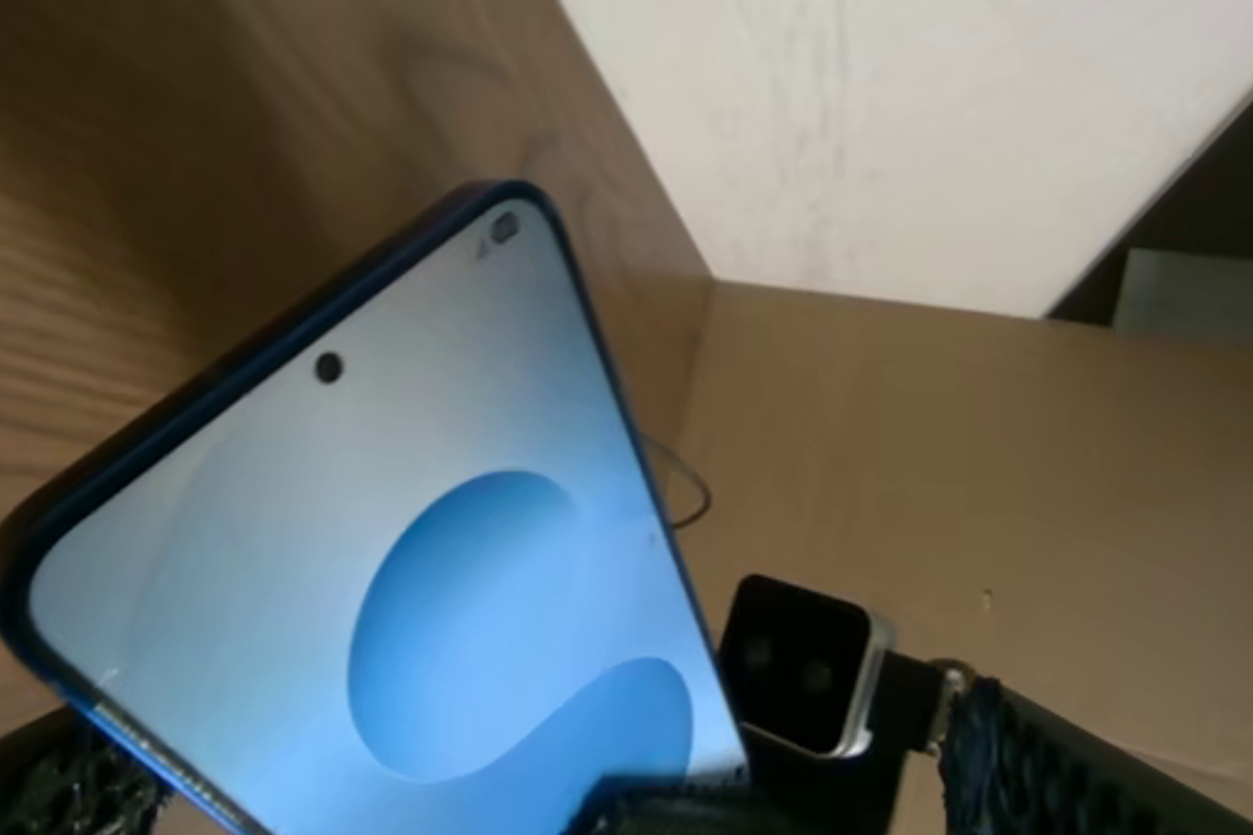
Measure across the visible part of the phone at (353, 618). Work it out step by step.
Physical span ≈ 7.7 cm
Opposite edges: (127, 744), (643, 459)
Span in the image = √((643 - 127)² + (744 - 459)²) = 589 px
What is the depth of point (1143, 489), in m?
0.785
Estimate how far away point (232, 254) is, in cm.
27.4
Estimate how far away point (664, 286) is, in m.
0.789
